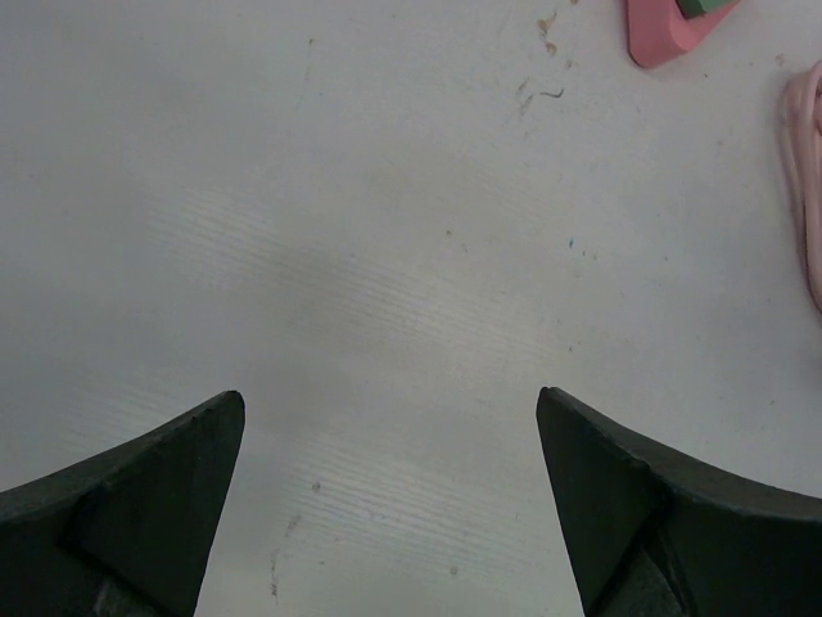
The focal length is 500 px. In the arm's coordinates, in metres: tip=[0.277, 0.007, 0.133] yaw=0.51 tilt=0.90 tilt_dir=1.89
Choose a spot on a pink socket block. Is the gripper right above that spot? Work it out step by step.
Pink socket block: pixel (660, 32)
Spot straight below the gripper: (346, 367)
Offset right in the picture ≈ 0.179 m
Offset up in the picture ≈ 0.195 m
Picture right, in the arm's axes = (cos(yaw), sin(yaw)) = (cos(0.51), sin(0.51)) = (0.873, 0.488)
Picture up, in the arm's axes = (-sin(yaw), cos(yaw)) = (-0.488, 0.873)
Move = offset right × picture right + offset up × picture up = 0.179 × (0.873, 0.488) + 0.195 × (-0.488, 0.873) = (0.061, 0.258) m
Target = tip + move = (0.277, 0.007) + (0.061, 0.258) = (0.338, 0.265) m
Length of the move = √(0.061² + 0.258²) = 0.265 m
Lined up (within 0.02 m)? 0.265 ≥ 0.02, so no
